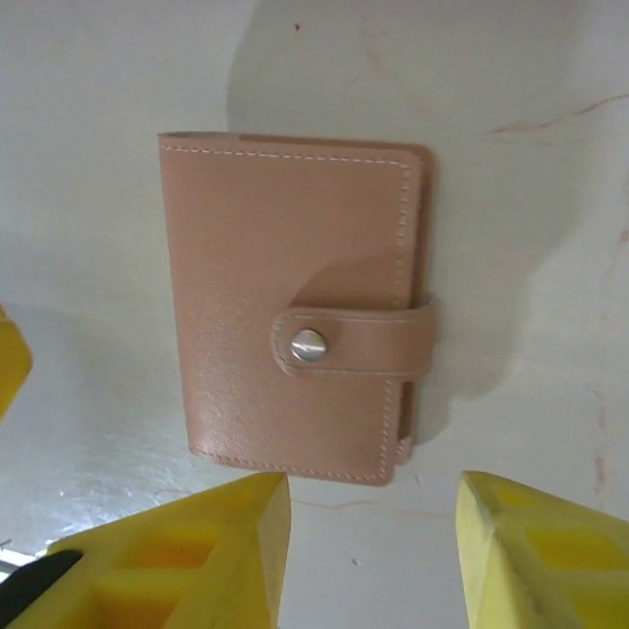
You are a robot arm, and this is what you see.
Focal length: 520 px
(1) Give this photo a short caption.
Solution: Snap-closed brown wallet near a gripper
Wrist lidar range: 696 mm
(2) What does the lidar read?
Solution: 696 mm
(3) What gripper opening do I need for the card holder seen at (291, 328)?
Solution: 3.1 inches
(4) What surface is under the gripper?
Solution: It is a smooth, pale surface with a few reddish streaks.
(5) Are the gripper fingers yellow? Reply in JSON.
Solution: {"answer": "yes"}
